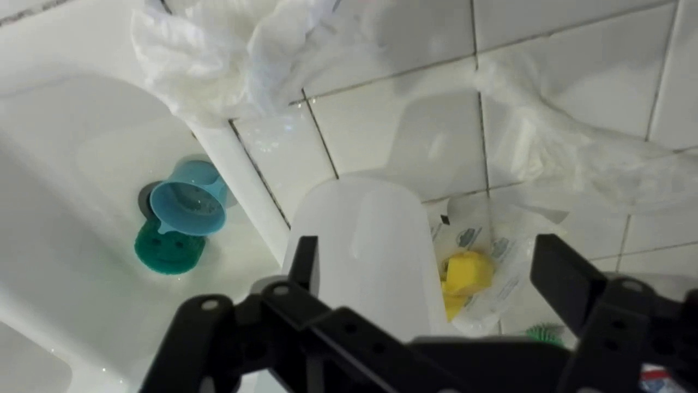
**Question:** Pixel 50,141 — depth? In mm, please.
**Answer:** 536 mm

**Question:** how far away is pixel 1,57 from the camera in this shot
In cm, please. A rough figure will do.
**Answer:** 25 cm

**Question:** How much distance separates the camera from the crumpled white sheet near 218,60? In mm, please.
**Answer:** 231 mm

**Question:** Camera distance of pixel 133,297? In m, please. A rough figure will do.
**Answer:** 0.68 m

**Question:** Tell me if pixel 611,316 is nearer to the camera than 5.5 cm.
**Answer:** no

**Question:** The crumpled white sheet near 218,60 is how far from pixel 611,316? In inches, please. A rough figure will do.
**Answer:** 9 in

